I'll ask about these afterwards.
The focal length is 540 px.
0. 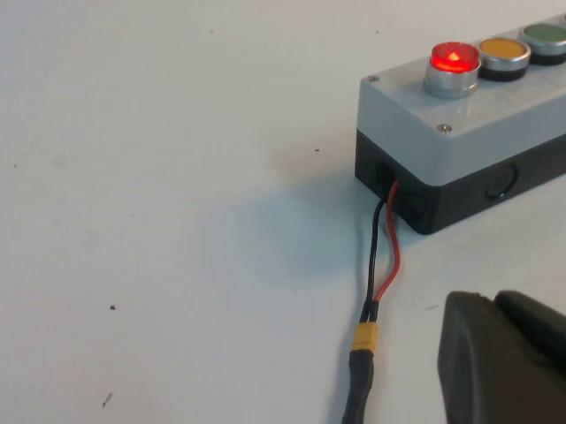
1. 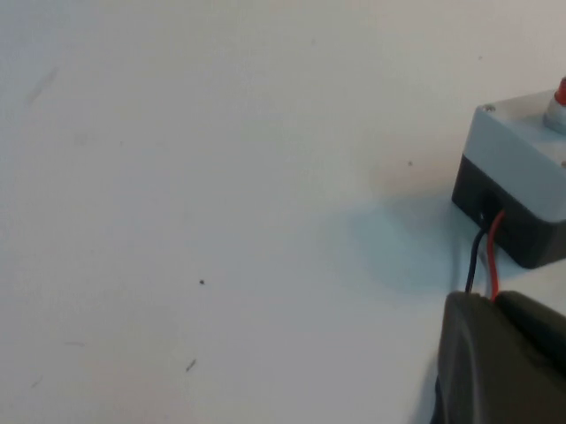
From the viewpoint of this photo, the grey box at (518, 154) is 27 cm away.
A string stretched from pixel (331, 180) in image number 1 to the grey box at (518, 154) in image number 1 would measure 13 cm.
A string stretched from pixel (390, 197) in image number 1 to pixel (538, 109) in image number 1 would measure 10 cm.
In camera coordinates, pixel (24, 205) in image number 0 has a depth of 35 cm.
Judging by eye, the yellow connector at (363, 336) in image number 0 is 25 cm from the camera.
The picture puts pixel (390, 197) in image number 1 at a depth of 35 cm.
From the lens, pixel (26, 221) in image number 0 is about 34 cm away.
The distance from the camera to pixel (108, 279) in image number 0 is 30 cm.
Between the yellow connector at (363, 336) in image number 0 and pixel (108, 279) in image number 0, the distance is 14 cm.
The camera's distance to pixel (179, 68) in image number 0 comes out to 48 cm.
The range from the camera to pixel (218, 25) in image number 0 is 54 cm.
